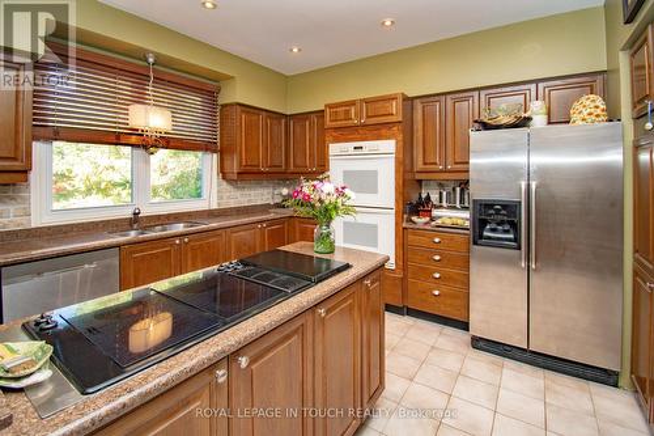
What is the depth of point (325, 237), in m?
1.96
